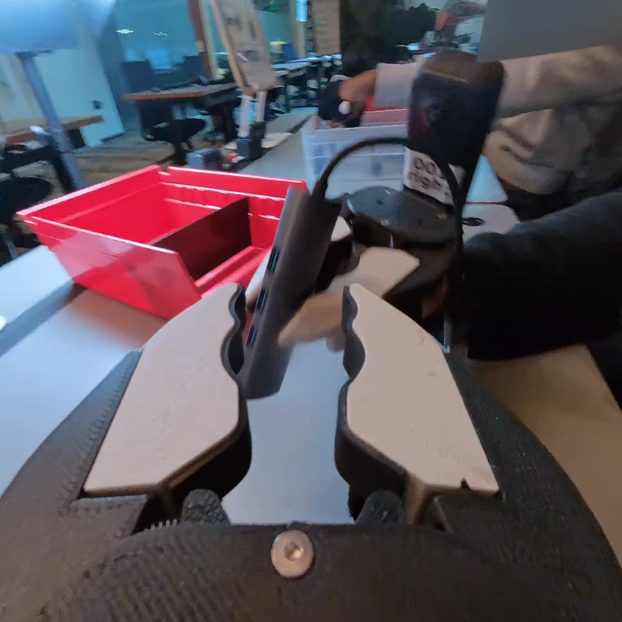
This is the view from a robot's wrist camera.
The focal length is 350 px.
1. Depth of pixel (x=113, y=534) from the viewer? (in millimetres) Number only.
54
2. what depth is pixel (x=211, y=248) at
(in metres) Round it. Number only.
0.45
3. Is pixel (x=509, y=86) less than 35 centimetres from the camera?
No.
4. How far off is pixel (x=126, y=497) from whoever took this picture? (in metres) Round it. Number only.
0.06
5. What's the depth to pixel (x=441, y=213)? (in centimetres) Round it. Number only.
24
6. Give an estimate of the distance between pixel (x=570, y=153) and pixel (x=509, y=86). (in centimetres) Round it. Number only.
25
